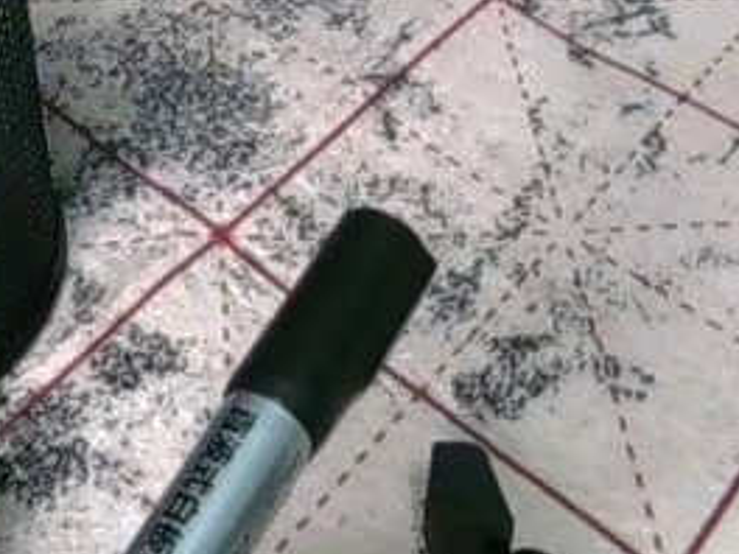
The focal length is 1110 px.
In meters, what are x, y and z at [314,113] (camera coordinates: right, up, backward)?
(-0.012, 0.037, -0.252)

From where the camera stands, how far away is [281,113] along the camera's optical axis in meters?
0.251

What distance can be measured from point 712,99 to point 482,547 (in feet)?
0.503

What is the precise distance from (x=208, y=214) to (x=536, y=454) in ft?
0.260

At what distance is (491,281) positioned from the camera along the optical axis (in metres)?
0.233

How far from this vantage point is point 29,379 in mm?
205

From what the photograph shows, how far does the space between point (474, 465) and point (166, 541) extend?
1.95 inches

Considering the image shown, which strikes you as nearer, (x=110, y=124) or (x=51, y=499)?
(x=51, y=499)

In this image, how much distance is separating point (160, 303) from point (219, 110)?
5.3 centimetres

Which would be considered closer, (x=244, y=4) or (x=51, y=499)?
(x=51, y=499)

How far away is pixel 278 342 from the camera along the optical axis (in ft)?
0.654

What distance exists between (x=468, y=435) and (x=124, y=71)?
0.114 meters

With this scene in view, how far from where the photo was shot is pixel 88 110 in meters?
0.245

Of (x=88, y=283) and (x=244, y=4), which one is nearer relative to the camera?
(x=88, y=283)

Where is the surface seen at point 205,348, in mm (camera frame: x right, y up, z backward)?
(-32, -14, -215)

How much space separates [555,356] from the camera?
0.225m

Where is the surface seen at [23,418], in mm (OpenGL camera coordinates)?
(-64, -27, -201)

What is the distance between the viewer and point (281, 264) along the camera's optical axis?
0.228 metres

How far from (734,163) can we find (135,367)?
0.140 metres

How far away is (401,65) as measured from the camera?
26.5 centimetres

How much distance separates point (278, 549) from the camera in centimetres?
19.5
